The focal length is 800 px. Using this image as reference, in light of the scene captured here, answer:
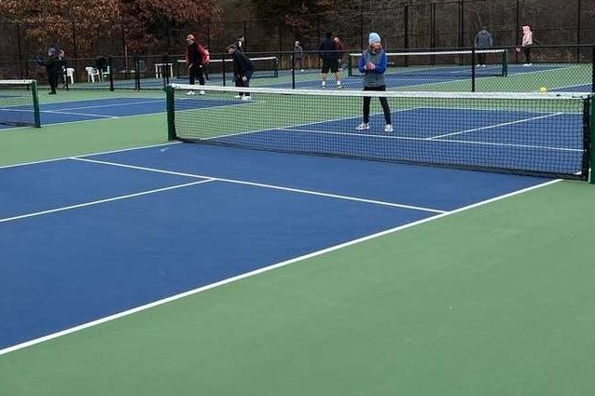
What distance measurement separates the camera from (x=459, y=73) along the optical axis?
2938 centimetres

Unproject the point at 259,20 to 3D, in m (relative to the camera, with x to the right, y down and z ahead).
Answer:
(-2.36, -11.15, 49.17)

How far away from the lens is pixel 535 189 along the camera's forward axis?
8.81 m

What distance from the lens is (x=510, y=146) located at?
12.0 metres

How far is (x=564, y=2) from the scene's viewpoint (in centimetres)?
3427

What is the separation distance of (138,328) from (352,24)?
43.7 m

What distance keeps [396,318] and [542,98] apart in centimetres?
499

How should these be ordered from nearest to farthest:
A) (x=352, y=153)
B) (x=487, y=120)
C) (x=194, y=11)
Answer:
(x=352, y=153) < (x=487, y=120) < (x=194, y=11)

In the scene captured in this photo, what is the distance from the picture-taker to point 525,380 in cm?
418

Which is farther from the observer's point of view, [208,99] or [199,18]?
[199,18]

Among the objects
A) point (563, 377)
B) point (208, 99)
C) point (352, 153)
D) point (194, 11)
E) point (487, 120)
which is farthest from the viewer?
point (194, 11)

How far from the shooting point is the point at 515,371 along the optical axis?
429cm

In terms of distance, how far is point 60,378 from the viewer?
13.8 ft

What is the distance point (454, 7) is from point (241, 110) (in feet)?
75.6

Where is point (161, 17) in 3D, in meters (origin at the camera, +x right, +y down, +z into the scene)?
(-7.30, -9.75, 41.94)

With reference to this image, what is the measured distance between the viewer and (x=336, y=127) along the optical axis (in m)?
14.8

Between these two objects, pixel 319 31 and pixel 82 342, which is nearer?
pixel 82 342

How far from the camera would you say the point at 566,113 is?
51.6ft

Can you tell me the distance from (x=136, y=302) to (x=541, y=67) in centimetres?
2760

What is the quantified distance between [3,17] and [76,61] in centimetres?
404

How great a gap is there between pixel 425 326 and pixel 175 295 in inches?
66.9

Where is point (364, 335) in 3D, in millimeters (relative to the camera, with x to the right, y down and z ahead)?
(384, 805, 4801)

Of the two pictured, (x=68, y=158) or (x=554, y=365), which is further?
(x=68, y=158)
